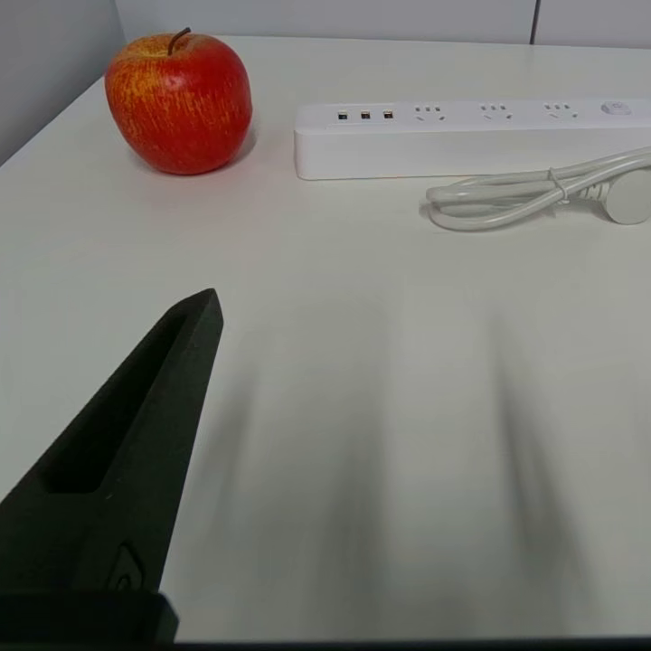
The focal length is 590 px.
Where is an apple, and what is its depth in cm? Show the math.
Position in the image: (177, 78)
Endpoints: (166, 34), (194, 174)
Size in pixels = √((194 − 166)² + (174 − 34)²) = 143 px
Physical size ≈ 7.9 cm
Distance from the camera = focal length × physical size ÷ size in pixels = 590 × 7.9 ÷ 143 = 32.6 cm
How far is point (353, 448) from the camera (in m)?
0.214
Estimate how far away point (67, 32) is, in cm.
46.1
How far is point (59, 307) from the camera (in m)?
0.269
